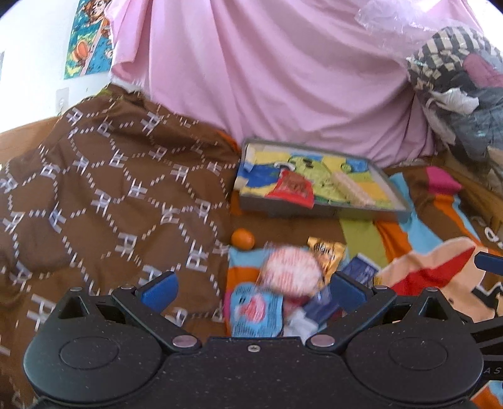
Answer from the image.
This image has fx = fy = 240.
Measured across, the round rice cracker packet comes to 7.5 cm.
Looking through the camera, the round rice cracker packet is about 28.8 cm away.
